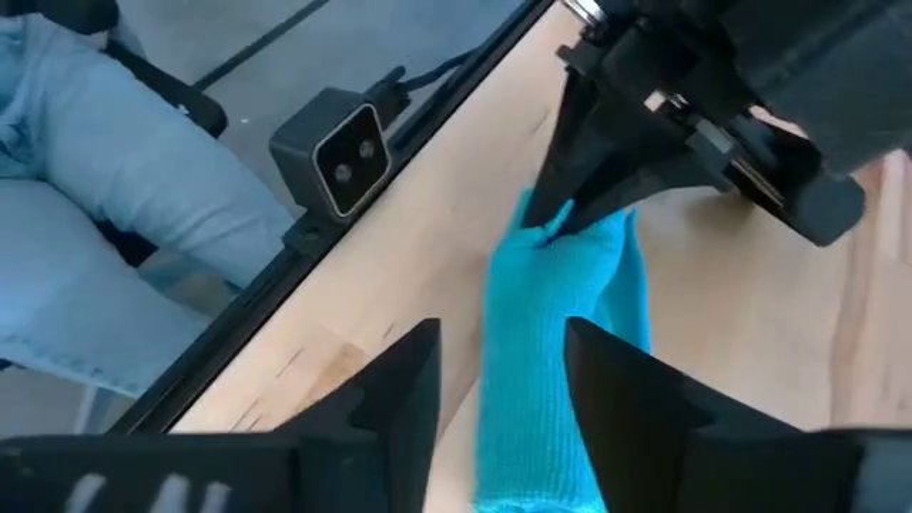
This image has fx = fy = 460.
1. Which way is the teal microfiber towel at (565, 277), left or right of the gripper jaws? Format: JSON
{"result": "right"}
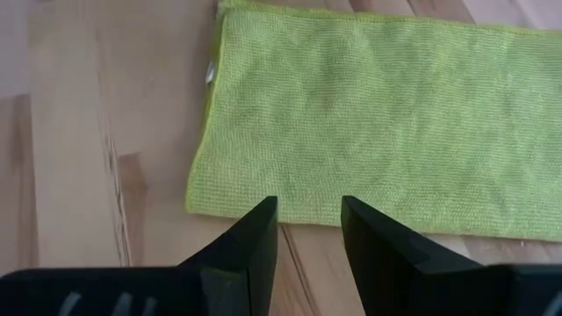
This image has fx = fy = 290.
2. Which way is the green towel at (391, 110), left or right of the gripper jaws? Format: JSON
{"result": "right"}
